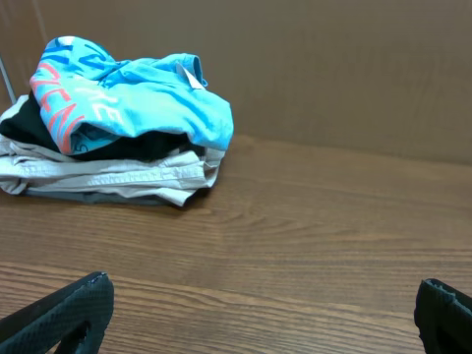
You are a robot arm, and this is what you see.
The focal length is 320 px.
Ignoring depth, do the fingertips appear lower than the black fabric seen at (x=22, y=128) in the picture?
yes
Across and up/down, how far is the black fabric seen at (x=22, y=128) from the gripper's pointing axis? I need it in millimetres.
left 260 mm, then down 28 mm
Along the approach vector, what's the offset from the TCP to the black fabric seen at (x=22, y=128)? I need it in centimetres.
roughly 25.3 cm
